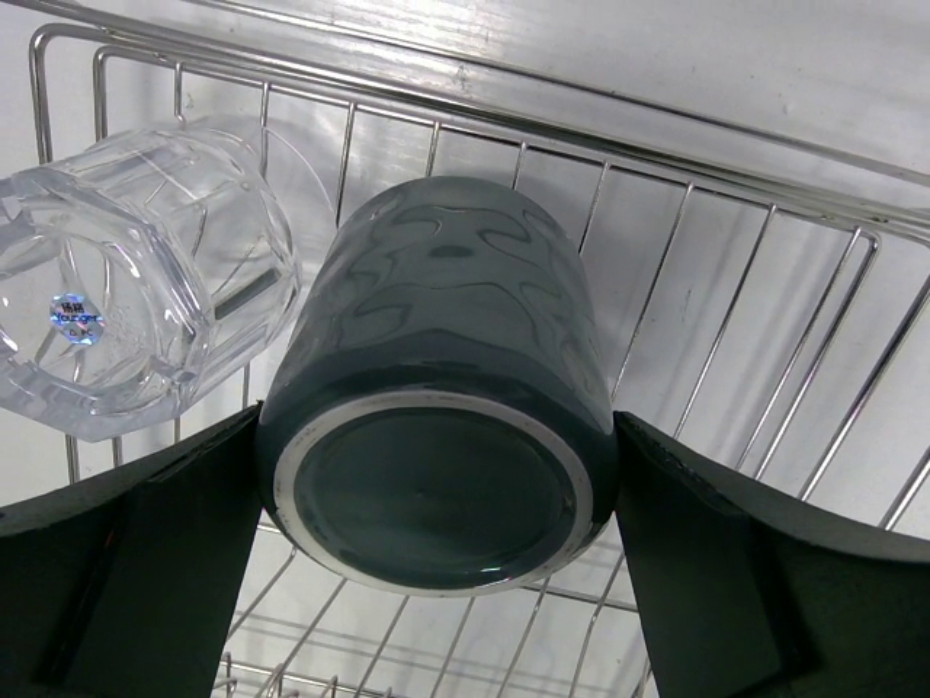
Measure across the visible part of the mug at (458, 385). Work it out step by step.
True size ≈ 7.5 cm
Edges: (260, 413), (600, 365)
Apparent size = √((600 − 260)² + (413 − 365)²) = 343 px
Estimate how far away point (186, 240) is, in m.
0.136
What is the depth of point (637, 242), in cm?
22.8
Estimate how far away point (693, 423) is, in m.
0.260
